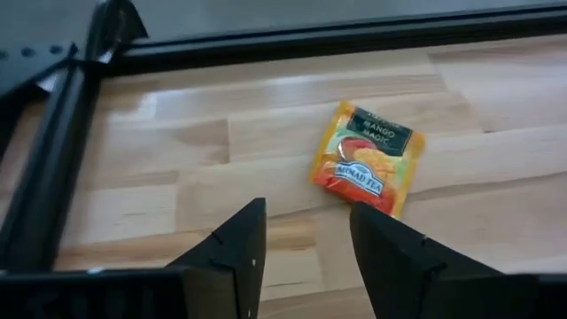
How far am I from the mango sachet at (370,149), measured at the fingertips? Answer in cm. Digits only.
13.3
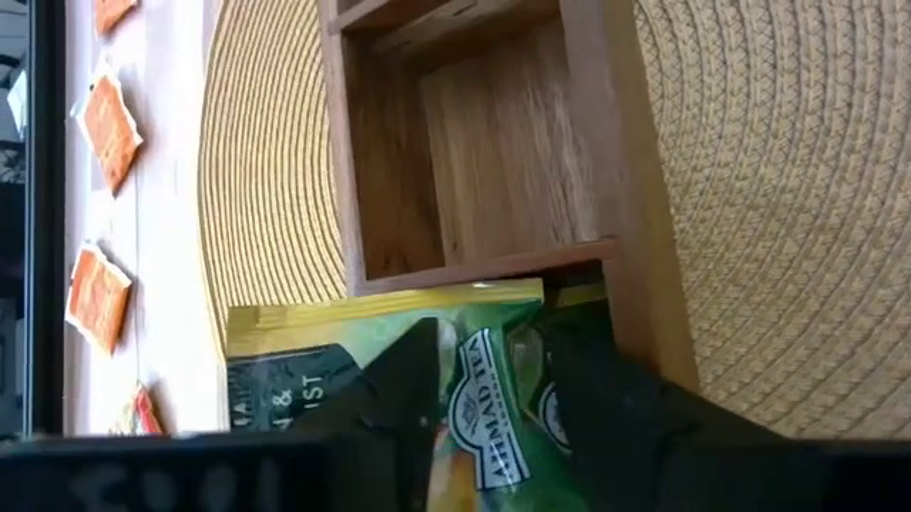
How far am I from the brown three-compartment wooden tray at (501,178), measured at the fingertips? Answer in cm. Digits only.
6.0
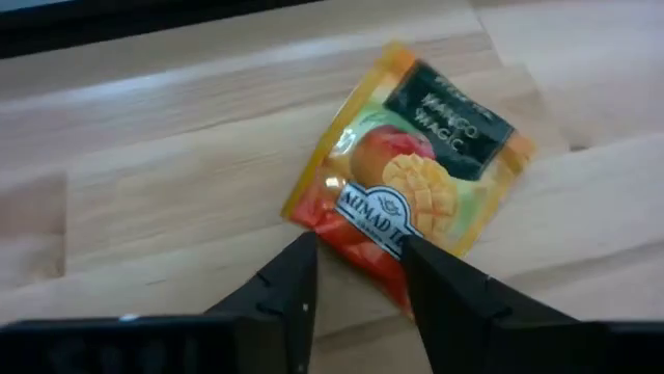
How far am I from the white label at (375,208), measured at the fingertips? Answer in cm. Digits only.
1.4
